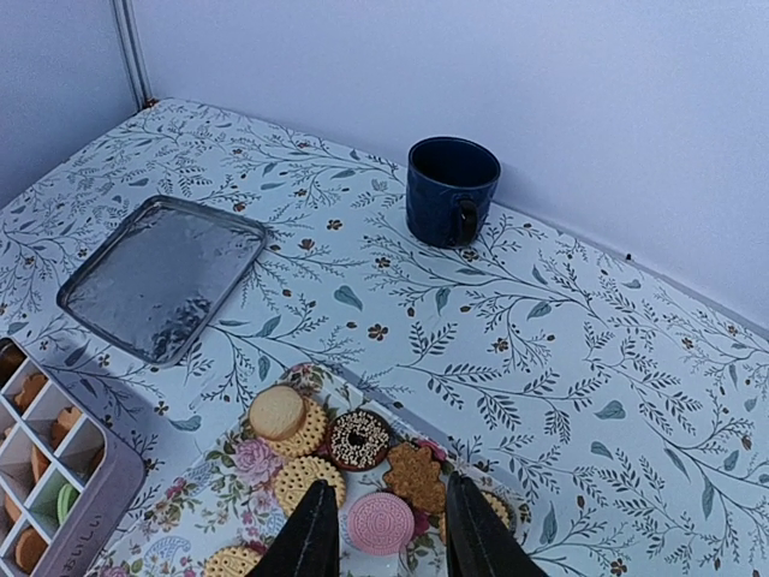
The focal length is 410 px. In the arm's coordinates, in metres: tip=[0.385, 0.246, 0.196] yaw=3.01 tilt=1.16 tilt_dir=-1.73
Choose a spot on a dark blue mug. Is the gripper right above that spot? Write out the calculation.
Dark blue mug: at (454, 173)
Where the gripper would land: (374, 548)
Gap right in the image ~ 0.082 m
Gap up in the image ~ 0.342 m
Image right, in the arm's axes = (cos(yaw), sin(yaw)) = (cos(3.01), sin(3.01)) = (-0.991, 0.131)
Image up, in the arm's axes = (-sin(yaw), cos(yaw)) = (-0.131, -0.991)
Move = gap right * image right + gap up * image up = 0.082 * (-0.991, 0.131) + 0.342 * (-0.131, -0.991) = (-0.126, -0.328) m
New position = tip + move = (0.385, 0.246) + (-0.126, -0.328) = (0.259, -0.082) m
Distance to move = sqrt((-0.126)**2 + (-0.328)**2) = 0.351 m
Lined up (within 0.02 m)? 0.351 >= 0.02, so no
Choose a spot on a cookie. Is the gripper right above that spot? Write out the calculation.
Cookie: at (412, 477)
Where the gripper would land: (374, 548)
Gap right in the image ~ 0.026 m
Gap up in the image ~ 0.048 m
Image right, in the arm's axes = (cos(yaw), sin(yaw)) = (cos(3.01), sin(3.01)) = (-0.991, 0.131)
Image up, in the arm's axes = (-sin(yaw), cos(yaw)) = (-0.131, -0.991)
Move = gap right * image right + gap up * image up = 0.026 * (-0.991, 0.131) + 0.048 * (-0.131, -0.991) = (-0.032, -0.044) m
New position = tip + move = (0.385, 0.246) + (-0.032, -0.044) = (0.353, 0.202) m
Distance to move = sqrt((-0.032)**2 + (-0.044)**2) = 0.054 m
Lined up (within 0.02 m)? 0.054 >= 0.02, so no
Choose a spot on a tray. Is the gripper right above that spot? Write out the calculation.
Tray: at (150, 287)
Where the gripper would land: (374, 548)
Gap right in the image ~ -0.222 m
Gap up in the image ~ 0.215 m
Image right, in the arm's axes = (cos(yaw), sin(yaw)) = (cos(3.01), sin(3.01)) = (-0.991, 0.131)
Image up, in the arm's axes = (-sin(yaw), cos(yaw)) = (-0.131, -0.991)
Move = gap right * image right + gap up * image up = -0.222 * (-0.991, 0.131) + 0.215 * (-0.131, -0.991) = (0.192, -0.242) m
New position = tip + move = (0.385, 0.246) + (0.192, -0.242) = (0.577, 0.004) m
Distance to move = sqrt(0.192**2 + (-0.242)**2) = 0.309 m
Lined up (within 0.02 m)? 0.309 >= 0.02, so no
